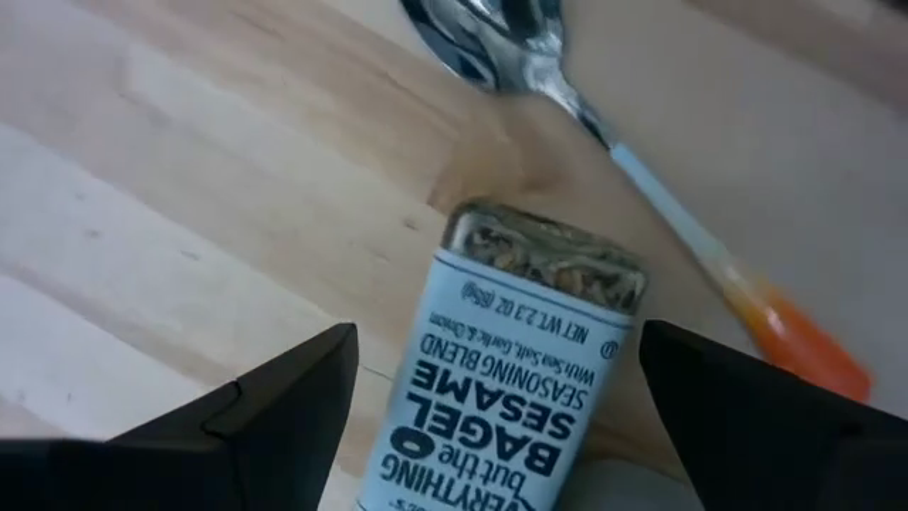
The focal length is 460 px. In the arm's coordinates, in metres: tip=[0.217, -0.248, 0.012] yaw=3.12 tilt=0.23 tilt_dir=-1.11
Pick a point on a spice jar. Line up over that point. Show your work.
Spice jar: pixel (534, 291)
Spot straight below the gripper: (500, 339)
Error right in the picture ≈ 0.007 m
Error up in the picture ≈ 0.015 m
Picture right, in the arm's axes = (cos(yaw), sin(yaw)) = (cos(3.12), sin(3.12)) = (-1.000, 0.022)
Picture up, in the arm's axes = (-sin(yaw), cos(yaw)) = (-0.022, -1.000)
Move = error right × picture right + error up × picture up = 0.007 × (-1.000, 0.022) + 0.015 × (-0.022, -1.000) = (-0.007, -0.015) m
Goal = tip + move = (0.217, -0.248) + (-0.007, -0.015) = (0.210, -0.263) m
Distance to move = √((-0.007)² + (-0.015)²) = 0.017 m
Lined up before the move (within 0.02 m)? 0.017 < 0.02, so yes
